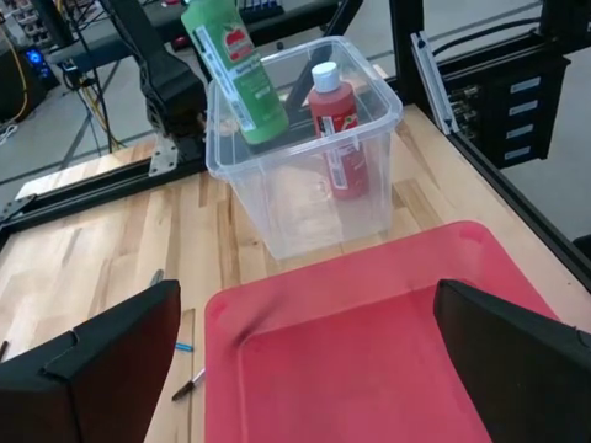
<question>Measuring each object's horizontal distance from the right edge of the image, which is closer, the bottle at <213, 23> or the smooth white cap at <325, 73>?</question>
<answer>the smooth white cap</answer>
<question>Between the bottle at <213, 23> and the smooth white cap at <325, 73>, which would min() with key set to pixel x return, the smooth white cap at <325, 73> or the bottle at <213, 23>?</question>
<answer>the bottle</answer>
